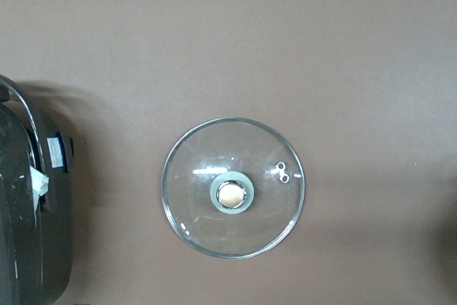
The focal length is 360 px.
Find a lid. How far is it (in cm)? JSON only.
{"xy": [232, 181], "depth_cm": 56.0}
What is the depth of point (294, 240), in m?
0.617
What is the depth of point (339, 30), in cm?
55.8
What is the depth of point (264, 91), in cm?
58.1
